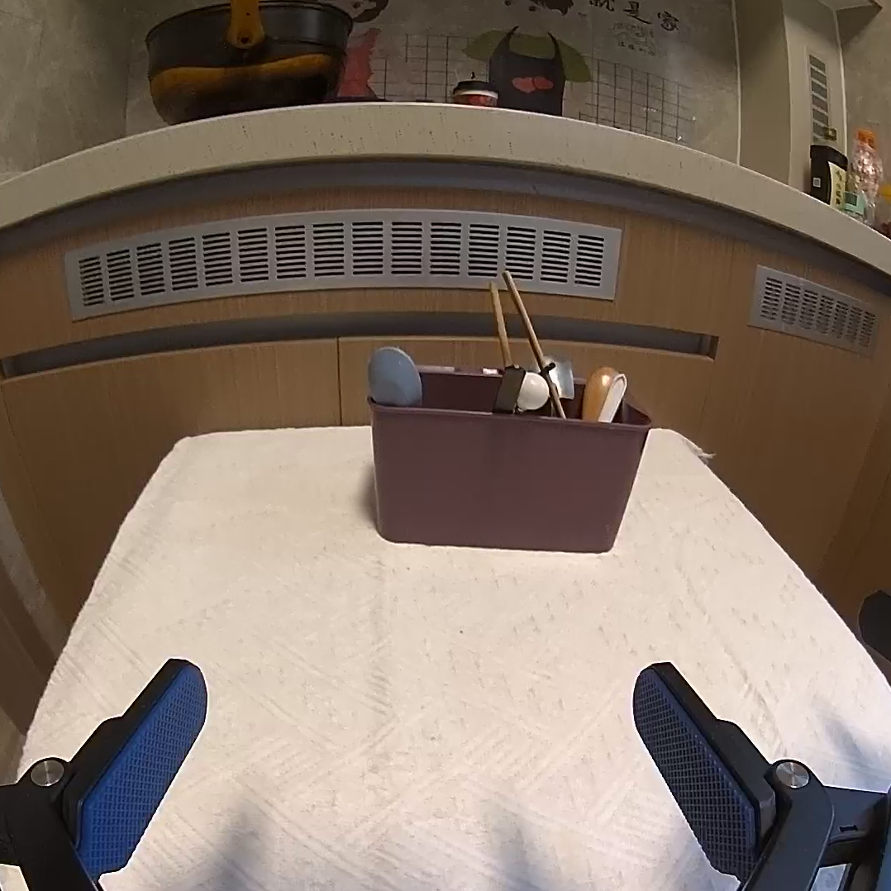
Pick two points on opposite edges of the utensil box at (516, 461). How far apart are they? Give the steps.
Actual size: about 17.8 cm
Opposite edges: (373, 453), (637, 468)
Size in pixels = sqrt((637 - 373)^2 + (468 - 453)^2) = 264 px
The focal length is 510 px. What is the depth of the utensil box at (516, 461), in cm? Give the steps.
Depth = focal length * actual size / size in pixels = 510 * 17.8 / 264 = 34.4 cm
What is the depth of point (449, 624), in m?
0.302
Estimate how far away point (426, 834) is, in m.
0.192
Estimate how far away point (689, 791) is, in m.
0.077
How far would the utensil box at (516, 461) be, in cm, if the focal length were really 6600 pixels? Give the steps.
Depth = focal length * actual size / size in pixels = 6600 * 17.8 / 264 = 445.0 cm
